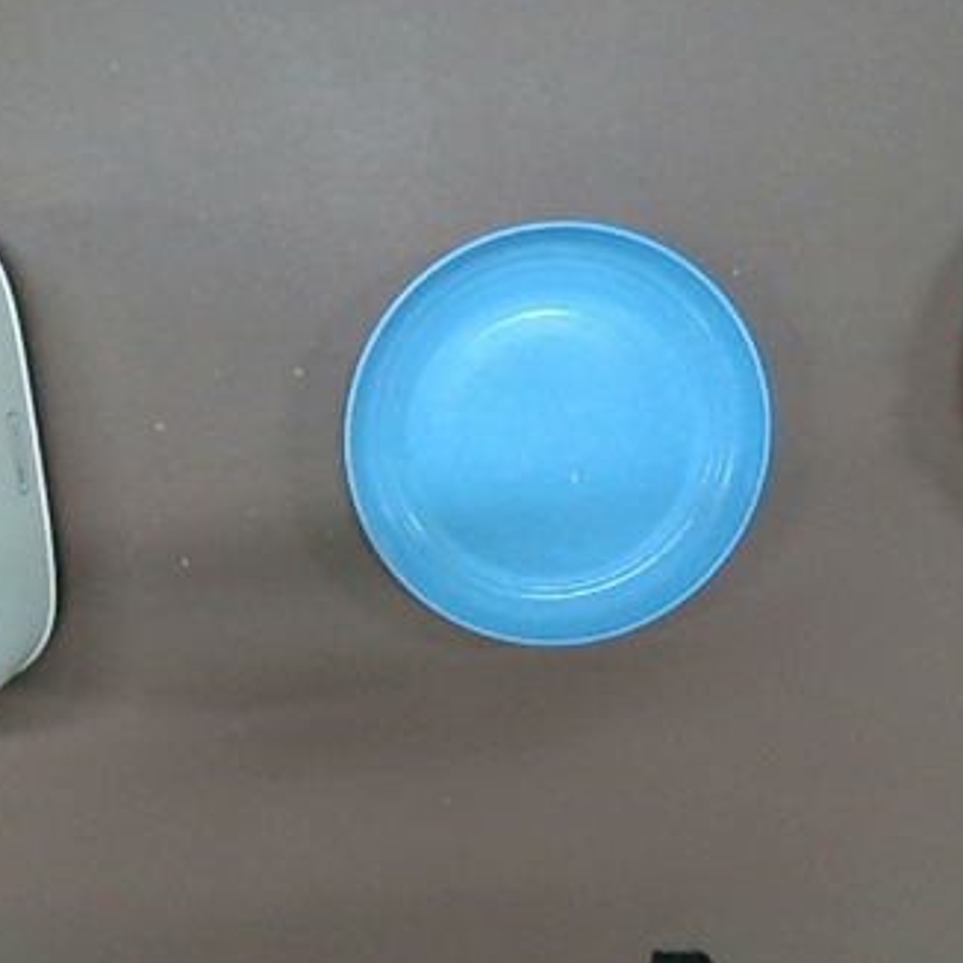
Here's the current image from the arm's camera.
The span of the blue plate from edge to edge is 19.8 cm.
